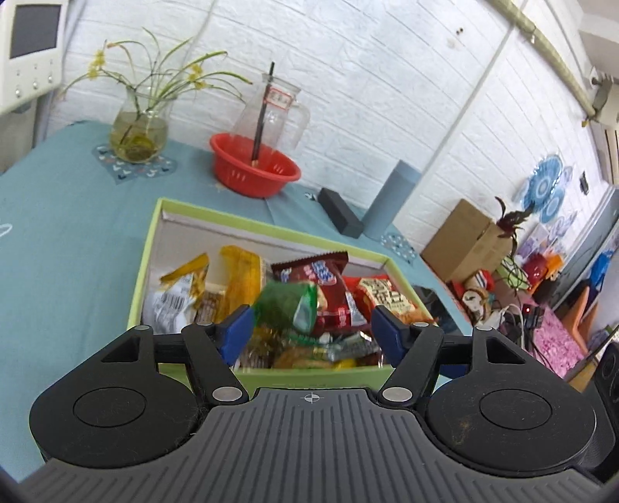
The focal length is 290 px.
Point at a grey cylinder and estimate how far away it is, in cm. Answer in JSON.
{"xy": [405, 177], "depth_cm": 57.8}
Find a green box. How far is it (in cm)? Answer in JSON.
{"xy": [183, 231], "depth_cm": 25.1}
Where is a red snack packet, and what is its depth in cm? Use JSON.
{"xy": [338, 313], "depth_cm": 22.6}
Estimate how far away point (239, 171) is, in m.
0.466
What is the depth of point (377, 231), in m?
0.638
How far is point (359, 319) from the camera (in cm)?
23.0
